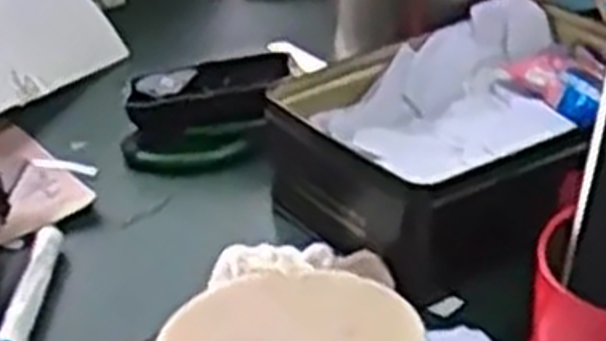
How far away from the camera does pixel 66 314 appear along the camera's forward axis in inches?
25.67

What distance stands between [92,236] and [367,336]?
369mm

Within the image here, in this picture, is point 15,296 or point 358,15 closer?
point 15,296

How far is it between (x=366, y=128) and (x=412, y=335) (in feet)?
1.155

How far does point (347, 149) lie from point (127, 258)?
0.452 feet

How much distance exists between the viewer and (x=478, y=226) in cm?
62.7

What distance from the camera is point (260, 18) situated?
1003 millimetres

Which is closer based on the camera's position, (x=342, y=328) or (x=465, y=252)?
(x=342, y=328)

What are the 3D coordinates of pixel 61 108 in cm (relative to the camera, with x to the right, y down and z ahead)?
(-16.9, -4.4, 85.4)

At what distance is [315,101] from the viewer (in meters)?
0.707

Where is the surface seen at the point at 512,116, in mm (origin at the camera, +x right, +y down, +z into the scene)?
(122, -32, 724)

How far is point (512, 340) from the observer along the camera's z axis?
1.948ft

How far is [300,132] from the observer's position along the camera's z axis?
0.696 metres

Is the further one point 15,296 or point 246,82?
point 246,82

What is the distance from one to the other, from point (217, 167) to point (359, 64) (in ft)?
0.365

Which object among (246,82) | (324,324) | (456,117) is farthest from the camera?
(246,82)

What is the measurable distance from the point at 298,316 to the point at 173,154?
416 millimetres

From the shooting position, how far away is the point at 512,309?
605 mm

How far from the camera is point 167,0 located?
3.431 feet

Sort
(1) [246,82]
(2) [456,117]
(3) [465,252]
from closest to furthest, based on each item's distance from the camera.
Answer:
(3) [465,252]
(2) [456,117]
(1) [246,82]

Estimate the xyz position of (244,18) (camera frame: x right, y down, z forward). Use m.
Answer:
(-0.048, -0.125, 1.007)

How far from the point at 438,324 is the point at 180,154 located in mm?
230

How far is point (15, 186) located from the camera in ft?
2.311
